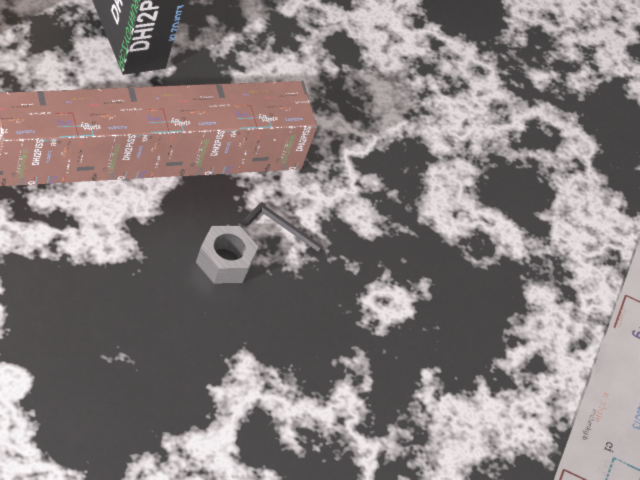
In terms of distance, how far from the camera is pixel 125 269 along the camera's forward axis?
122.0 cm

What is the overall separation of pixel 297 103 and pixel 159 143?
9.6 centimetres

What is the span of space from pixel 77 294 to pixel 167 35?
197 mm

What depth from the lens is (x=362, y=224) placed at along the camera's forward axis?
1.286m

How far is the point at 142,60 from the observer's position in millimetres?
1305

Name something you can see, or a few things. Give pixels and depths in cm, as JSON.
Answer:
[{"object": "hex key", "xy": [282, 223], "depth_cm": 126.6}]

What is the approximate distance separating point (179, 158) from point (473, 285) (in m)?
0.208

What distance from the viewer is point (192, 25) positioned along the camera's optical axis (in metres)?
1.352

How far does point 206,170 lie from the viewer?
1.274 m

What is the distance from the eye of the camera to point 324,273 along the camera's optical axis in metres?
1.255

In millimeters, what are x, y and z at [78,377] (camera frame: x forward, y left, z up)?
(1167, 143, -82)

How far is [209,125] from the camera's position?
124.1 centimetres

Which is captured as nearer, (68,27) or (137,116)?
(137,116)

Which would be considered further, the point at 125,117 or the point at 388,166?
the point at 388,166

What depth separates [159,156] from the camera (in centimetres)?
124.8

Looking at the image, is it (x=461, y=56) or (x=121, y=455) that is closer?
(x=121, y=455)

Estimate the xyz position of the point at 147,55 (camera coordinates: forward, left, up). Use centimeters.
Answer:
(130.2, 11.4, 12.2)

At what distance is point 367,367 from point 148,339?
13.8 cm
